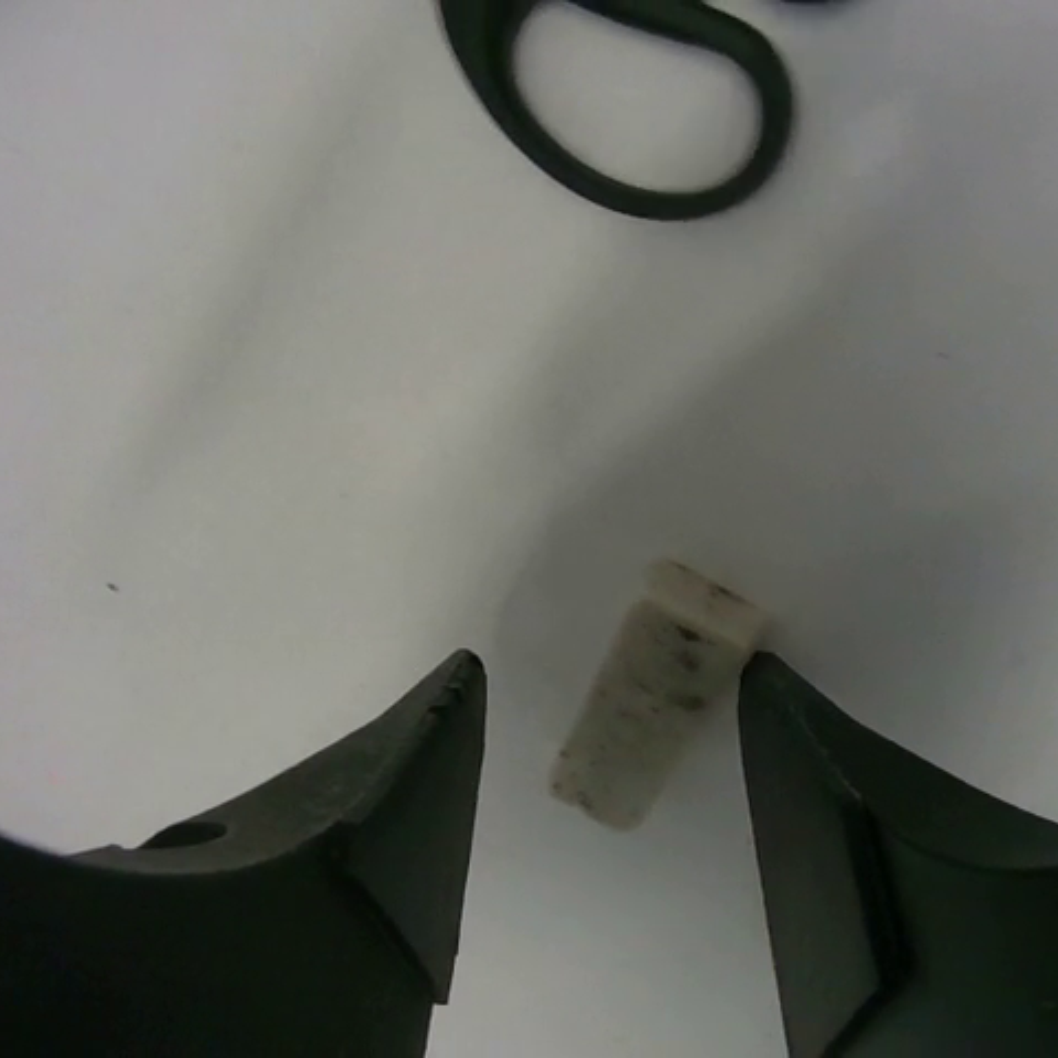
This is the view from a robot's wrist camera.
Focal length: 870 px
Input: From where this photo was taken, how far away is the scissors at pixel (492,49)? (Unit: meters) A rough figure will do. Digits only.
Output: 0.11
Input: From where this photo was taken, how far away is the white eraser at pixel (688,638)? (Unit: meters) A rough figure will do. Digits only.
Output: 0.14
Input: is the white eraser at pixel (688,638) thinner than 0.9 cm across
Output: No
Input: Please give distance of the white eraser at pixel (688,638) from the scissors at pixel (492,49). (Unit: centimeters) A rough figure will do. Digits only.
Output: 9
